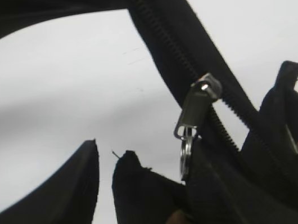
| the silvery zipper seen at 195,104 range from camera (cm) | 9.7 |
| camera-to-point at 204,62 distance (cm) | 9.5 |
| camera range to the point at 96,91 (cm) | 37.1 |
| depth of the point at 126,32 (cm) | 42.4 |
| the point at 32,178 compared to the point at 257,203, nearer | point at 257,203 |
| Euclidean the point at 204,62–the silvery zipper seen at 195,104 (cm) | 1.5 |
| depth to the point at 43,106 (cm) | 37.1 |
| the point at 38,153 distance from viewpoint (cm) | 33.3 |
